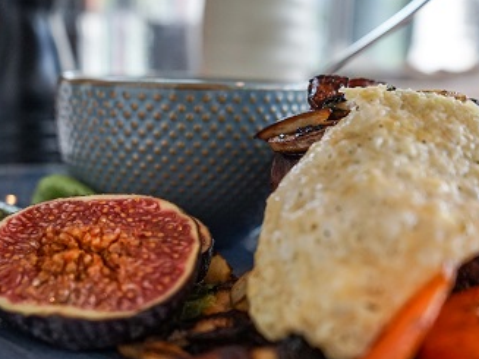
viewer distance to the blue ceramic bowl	0.331 meters
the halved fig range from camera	0.254 meters
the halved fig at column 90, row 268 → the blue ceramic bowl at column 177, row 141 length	0.088 meters
